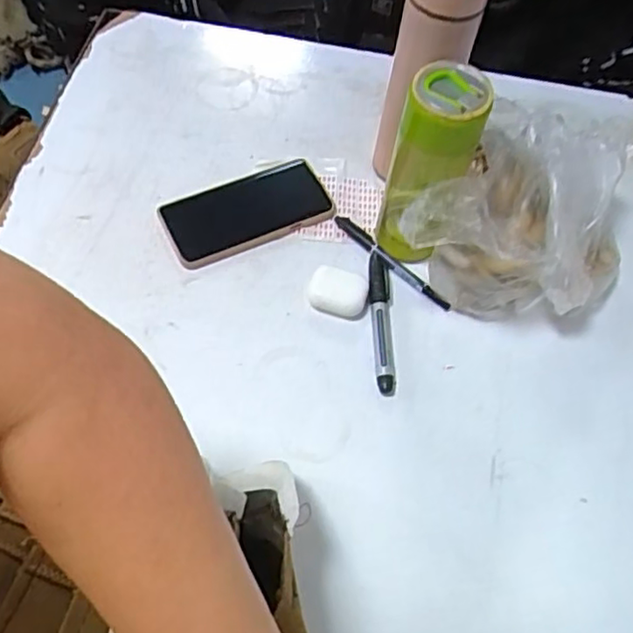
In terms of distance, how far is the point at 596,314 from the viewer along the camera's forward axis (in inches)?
24.47

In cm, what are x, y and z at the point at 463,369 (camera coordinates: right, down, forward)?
(13.4, 4.8, 58.3)

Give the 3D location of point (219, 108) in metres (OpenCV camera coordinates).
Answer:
(-0.111, -0.237, 0.733)

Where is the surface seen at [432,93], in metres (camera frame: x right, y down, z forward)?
(0.088, -0.169, 0.488)

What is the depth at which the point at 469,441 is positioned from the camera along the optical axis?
54.6cm

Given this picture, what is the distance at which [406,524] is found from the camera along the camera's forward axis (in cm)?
50.8

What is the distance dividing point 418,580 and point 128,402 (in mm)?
326

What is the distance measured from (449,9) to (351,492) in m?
0.39

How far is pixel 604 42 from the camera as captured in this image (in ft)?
4.80

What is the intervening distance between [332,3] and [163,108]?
0.78 m

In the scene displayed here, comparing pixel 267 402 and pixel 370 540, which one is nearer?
pixel 370 540

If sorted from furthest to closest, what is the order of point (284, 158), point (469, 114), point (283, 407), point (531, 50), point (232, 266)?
1. point (531, 50)
2. point (284, 158)
3. point (232, 266)
4. point (283, 407)
5. point (469, 114)

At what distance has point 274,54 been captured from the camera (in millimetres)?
779

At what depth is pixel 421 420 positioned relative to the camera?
1.816ft

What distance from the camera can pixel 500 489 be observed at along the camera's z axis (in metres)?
0.53

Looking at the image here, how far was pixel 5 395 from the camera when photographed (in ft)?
0.73

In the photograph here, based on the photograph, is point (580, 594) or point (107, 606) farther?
point (580, 594)

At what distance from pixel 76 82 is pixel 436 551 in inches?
25.11

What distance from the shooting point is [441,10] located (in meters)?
0.51

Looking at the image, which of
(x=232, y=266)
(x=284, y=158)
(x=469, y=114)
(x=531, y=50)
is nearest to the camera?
(x=469, y=114)

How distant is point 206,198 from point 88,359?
0.43 m

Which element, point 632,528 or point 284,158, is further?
point 284,158

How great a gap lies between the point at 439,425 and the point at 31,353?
1.296 ft
